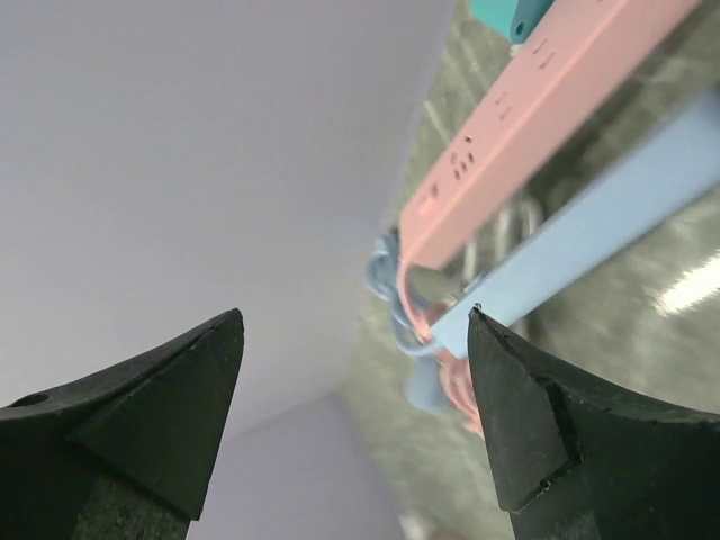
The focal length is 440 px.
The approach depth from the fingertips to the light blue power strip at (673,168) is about 6.6 centimeters.
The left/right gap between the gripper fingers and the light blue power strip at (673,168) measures 13.0 centimeters right.
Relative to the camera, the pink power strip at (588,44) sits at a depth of 16.7 centimeters.
